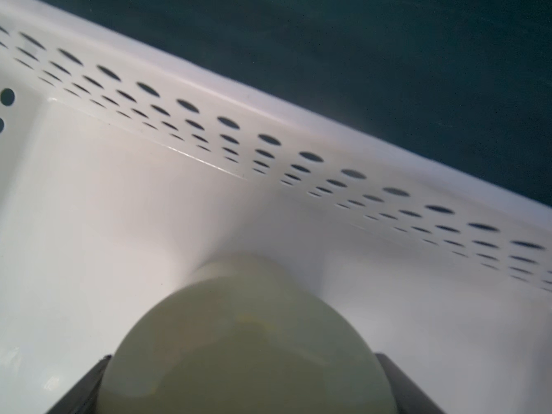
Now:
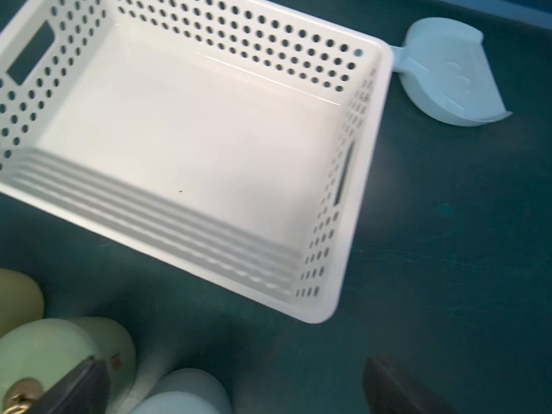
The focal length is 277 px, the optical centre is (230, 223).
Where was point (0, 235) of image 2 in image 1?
out of view
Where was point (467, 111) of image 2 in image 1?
out of view
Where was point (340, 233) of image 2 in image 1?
out of view
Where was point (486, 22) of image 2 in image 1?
out of view
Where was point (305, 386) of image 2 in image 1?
out of view
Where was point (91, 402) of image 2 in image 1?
on the gripper
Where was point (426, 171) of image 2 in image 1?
out of view
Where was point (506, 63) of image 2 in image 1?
out of view
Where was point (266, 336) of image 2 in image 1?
out of view
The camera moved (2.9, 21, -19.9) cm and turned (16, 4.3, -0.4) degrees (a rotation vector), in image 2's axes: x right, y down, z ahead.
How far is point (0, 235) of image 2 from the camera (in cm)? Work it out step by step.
In image 1: out of view, so can't triangulate
Depth by eye ≈ 28.2 cm
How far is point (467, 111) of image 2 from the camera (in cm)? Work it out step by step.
In image 1: out of view, so can't triangulate
Depth by eye ≈ 34.3 cm
